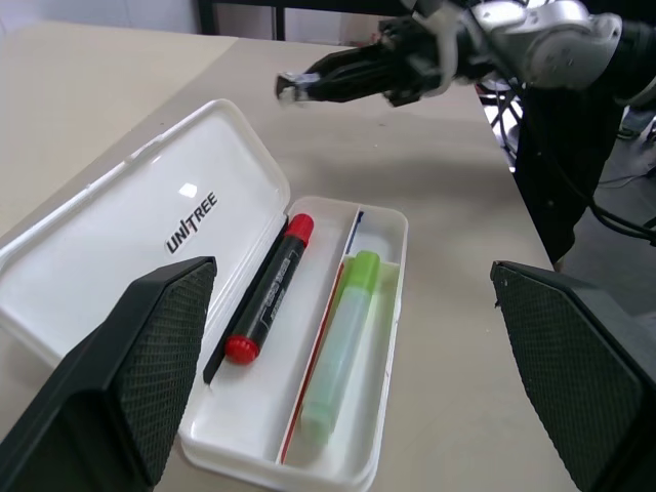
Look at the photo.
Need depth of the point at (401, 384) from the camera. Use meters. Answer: Estimated at 0.208 m.
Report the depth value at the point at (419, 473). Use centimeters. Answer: It's about 17.5 cm away.
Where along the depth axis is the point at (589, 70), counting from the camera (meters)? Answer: Somewhere near 0.306 m.
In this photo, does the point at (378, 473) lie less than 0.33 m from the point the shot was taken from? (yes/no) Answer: yes
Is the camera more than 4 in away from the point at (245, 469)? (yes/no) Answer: yes
